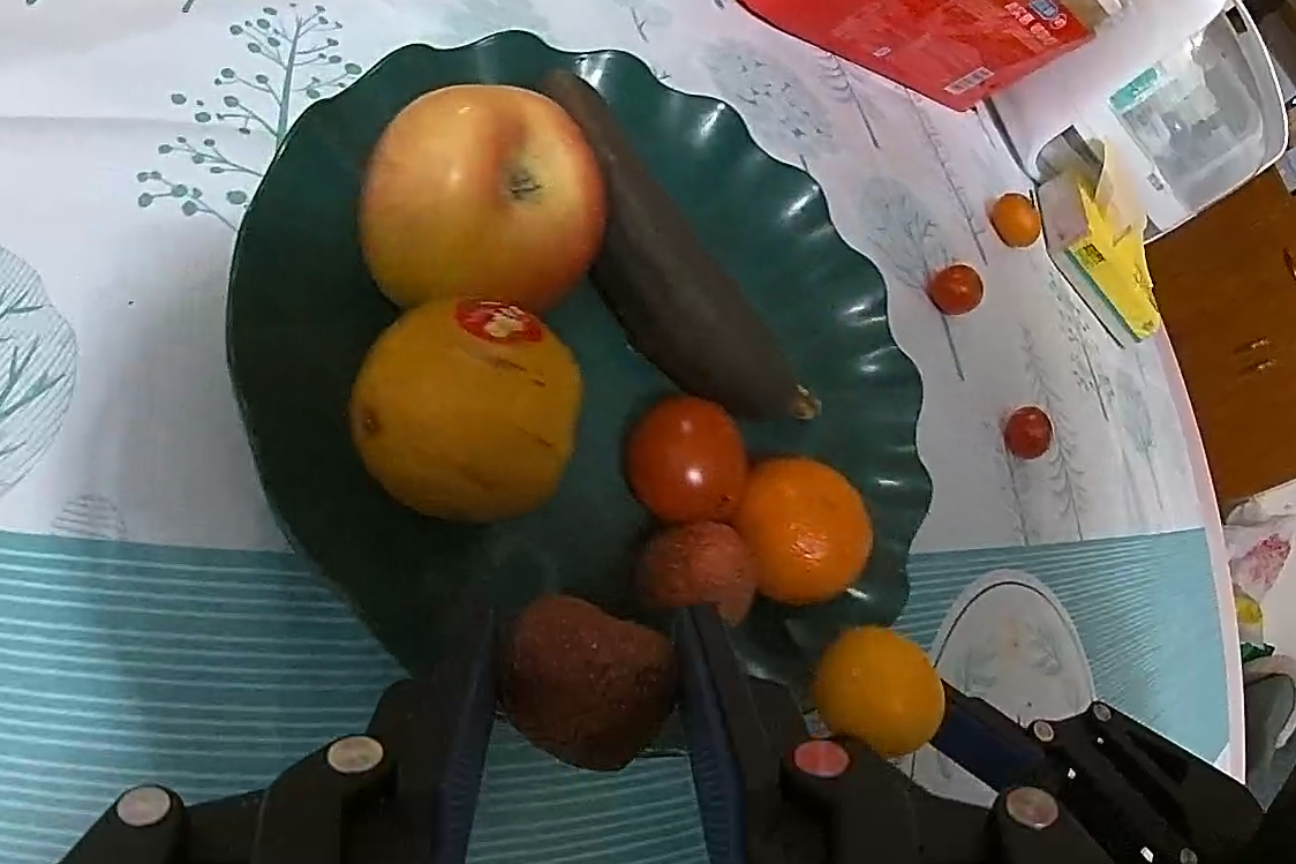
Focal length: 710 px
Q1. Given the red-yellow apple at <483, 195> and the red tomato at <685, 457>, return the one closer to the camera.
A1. red-yellow apple

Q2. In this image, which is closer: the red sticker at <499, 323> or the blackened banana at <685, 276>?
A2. red sticker

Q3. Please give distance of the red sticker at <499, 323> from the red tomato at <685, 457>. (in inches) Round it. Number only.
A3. 3

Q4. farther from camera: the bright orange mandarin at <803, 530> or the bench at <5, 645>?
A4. bright orange mandarin

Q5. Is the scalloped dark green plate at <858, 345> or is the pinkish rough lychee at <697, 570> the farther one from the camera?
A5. scalloped dark green plate

